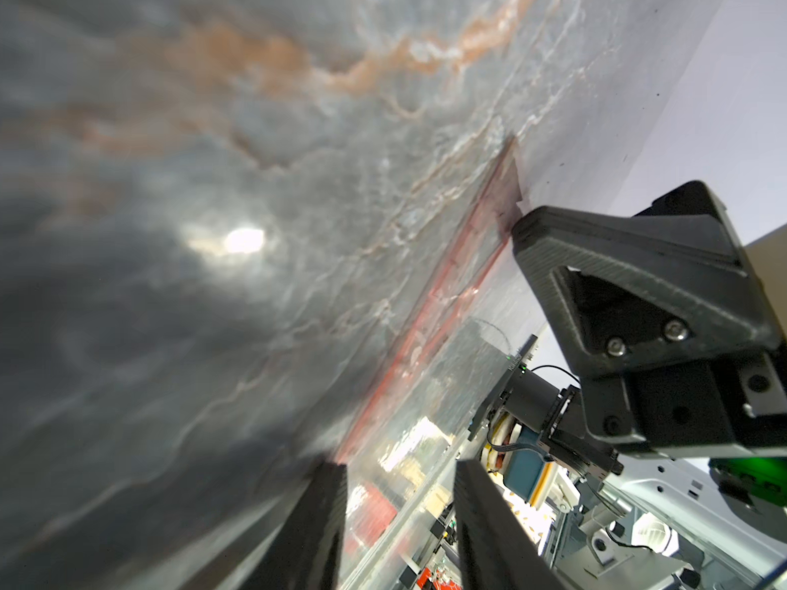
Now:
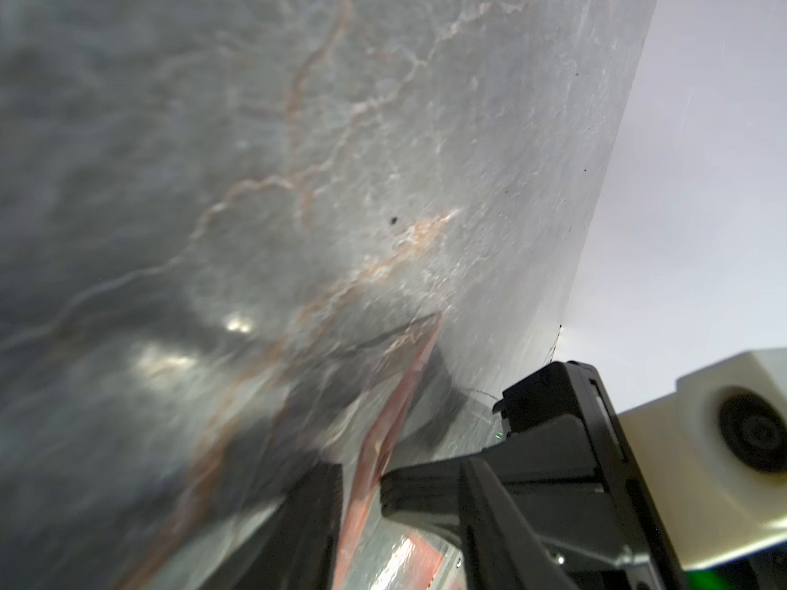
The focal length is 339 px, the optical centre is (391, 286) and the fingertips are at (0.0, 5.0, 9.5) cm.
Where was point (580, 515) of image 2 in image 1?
[723, 285]
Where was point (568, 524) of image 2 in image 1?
[710, 288]
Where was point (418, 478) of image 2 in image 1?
[568, 217]
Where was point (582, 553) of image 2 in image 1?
[722, 314]
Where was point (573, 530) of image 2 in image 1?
[715, 294]
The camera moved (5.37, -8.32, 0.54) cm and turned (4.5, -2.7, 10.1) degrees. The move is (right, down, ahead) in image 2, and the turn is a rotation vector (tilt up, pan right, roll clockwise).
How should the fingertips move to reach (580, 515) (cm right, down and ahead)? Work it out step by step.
Same point in image 1: (723, 285)
Lens distortion: small
Without the rotation = (723, 285) rotated by (-4.5, 2.7, -10.1) degrees = (751, 250)
Shift in y = 250 - 515 = -265 px
Pixels from centre = 250 - 286 = -36 px
Depth = (focal length * move down - pixels from centre * move ahead) / shift = (339 * (-8.32) - (-36) * 0.54) / (-265) = (-2820.48 - (-19.44)) / (-265) = -2801.04 / (-265) = 10.6 cm
Right of the camera ~ 5.9 cm
Down from the camera ~ 6.7 cm
From the fingertips = (right, down, depth) - fingertips = (5.9, 6.7, 10.6) - (0.0, 5.0, 9.5) = (5.9, 1.7, 1.1) cm
Is that point where the fingertips would close? no
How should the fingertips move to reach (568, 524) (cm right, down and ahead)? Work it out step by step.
Same point in image 1: (710, 288)
Lens distortion: small
Without the rotation = (710, 288) rotated by (-4.5, 2.7, -10.1) degrees = (738, 255)
Shift in y = 255 - 524 = -269 px
Pixels from centre = 255 - 286 = -31 px
Depth = (focal length * move down - pixels from centre * move ahead) / shift = (339 * (-8.32) - (-31) * 0.54) / (-269) = (-2820.48 - (-16.74)) / (-269) = -2803.74 / (-269) = 10.4 cm
Right of the camera ~ 5.4 cm
Down from the camera ~ 6.9 cm
From the fingertips = (right, down, depth) - fingertips = (5.4, 6.9, 10.4) - (0.0, 5.0, 9.5) = (5.4, 1.9, 0.9) cm
Is that point where the fingertips would close? no
